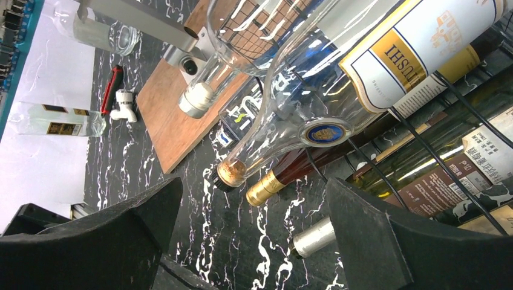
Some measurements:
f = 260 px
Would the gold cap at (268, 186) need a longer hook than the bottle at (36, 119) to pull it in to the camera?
No
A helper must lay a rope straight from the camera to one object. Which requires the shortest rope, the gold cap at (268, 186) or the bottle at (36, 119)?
The gold cap
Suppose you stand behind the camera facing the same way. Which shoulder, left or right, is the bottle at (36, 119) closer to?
Left
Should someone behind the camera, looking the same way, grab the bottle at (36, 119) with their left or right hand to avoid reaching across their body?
Left
